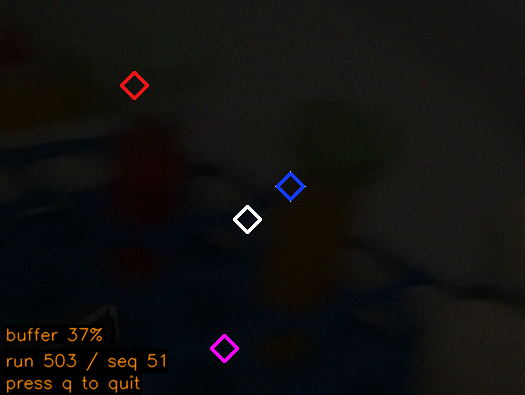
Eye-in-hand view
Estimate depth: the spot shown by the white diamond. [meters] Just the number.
0.30

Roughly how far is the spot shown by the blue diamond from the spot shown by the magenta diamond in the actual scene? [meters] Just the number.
0.06

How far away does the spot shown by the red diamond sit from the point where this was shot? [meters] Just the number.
0.24

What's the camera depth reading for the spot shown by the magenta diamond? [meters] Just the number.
0.24

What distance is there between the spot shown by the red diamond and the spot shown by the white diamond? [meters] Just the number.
0.08

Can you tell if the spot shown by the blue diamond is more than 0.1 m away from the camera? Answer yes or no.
Yes

